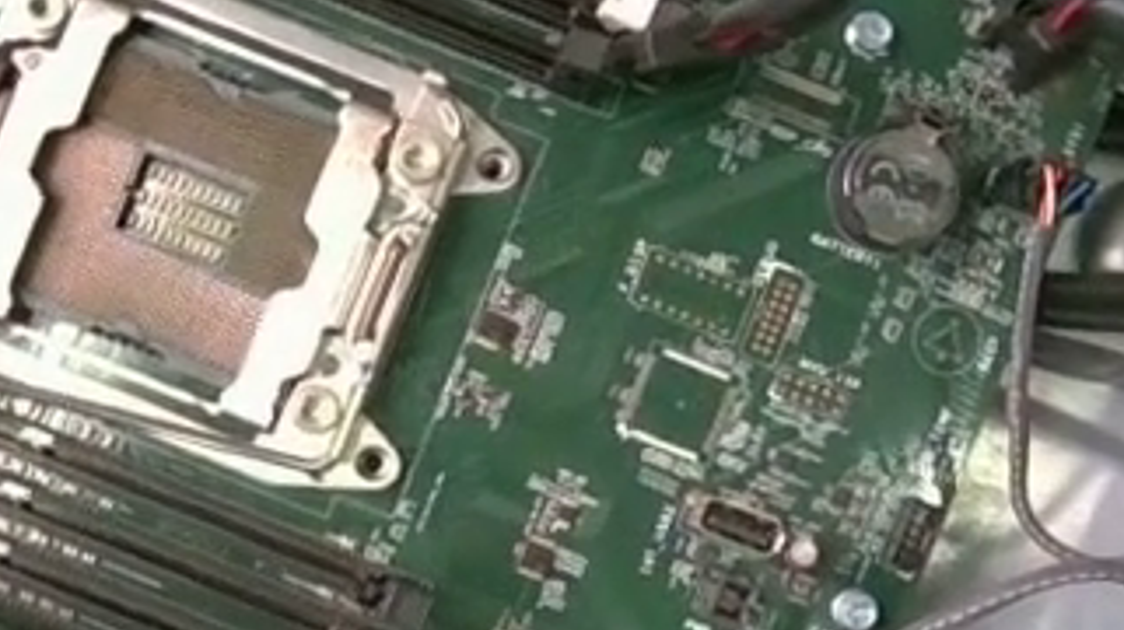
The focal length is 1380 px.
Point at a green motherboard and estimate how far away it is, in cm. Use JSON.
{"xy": [677, 411], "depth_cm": 24.3}
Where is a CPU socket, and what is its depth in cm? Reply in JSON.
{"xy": [180, 211], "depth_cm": 24.0}
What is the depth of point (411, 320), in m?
0.242
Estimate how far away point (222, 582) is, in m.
0.236
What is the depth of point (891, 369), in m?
0.243
